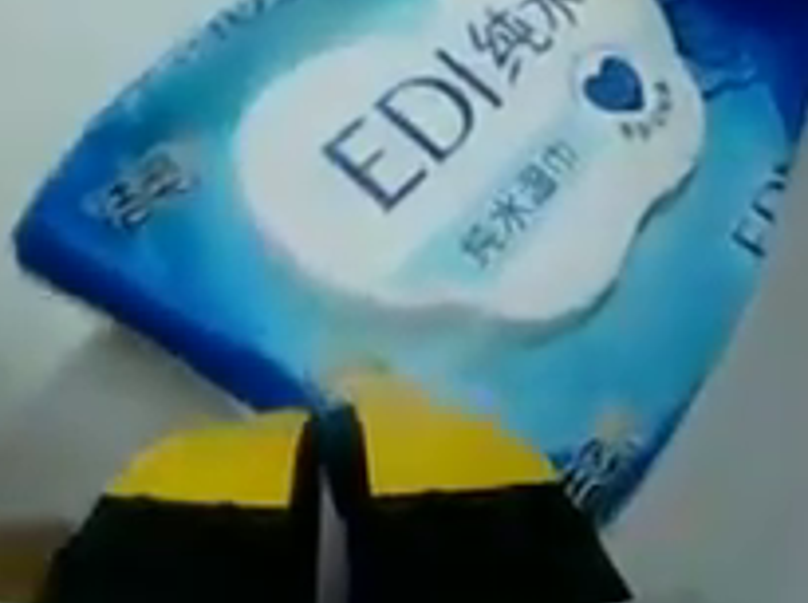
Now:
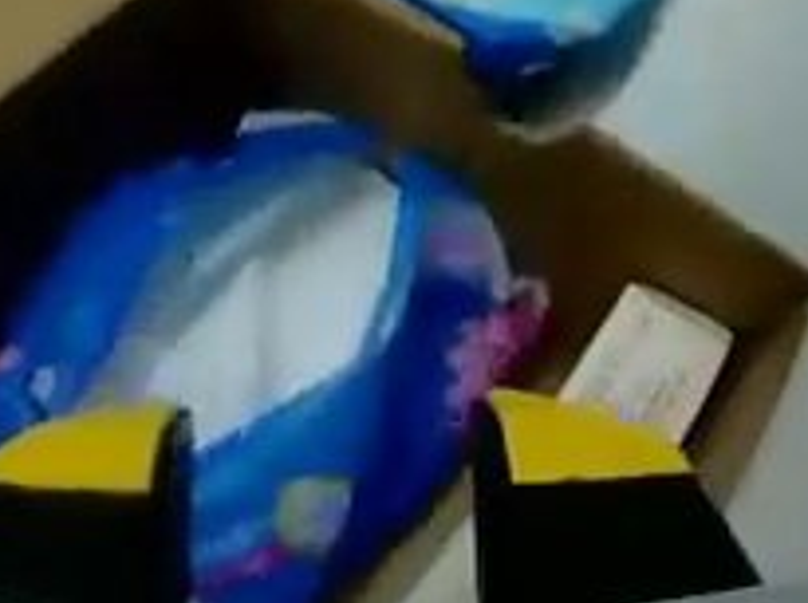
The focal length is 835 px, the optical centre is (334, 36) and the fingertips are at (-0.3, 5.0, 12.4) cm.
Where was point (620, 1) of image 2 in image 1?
[679, 383]
